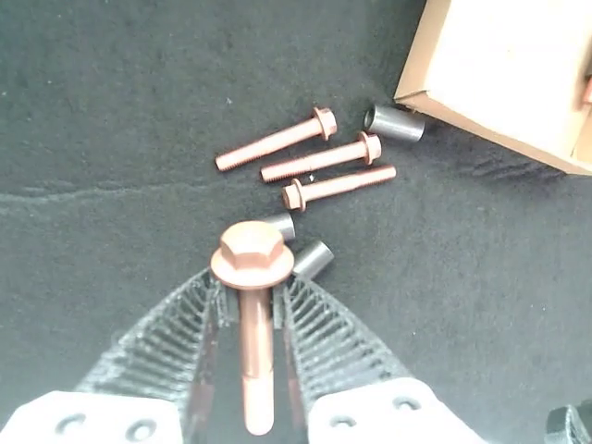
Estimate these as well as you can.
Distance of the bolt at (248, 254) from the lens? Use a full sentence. Measured from the camera, the bolt at (248, 254) is 11.3 cm away.
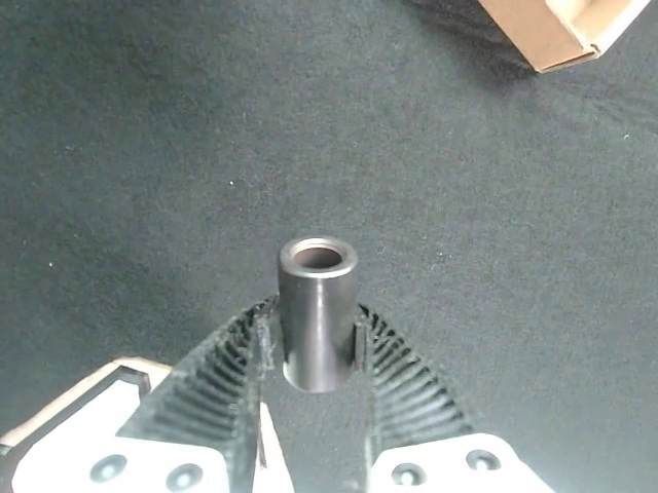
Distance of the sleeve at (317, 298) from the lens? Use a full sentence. Measured from the camera, the sleeve at (317, 298) is 11.1 cm away.
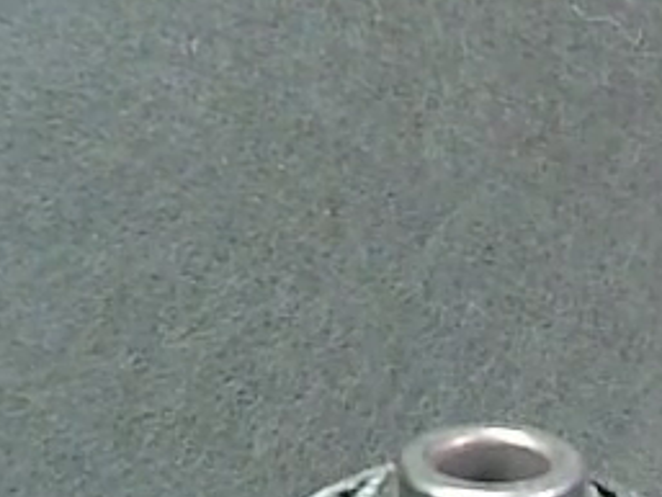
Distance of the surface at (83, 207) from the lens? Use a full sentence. Measured from the camera, the surface at (83, 207) is 24.9 cm away.
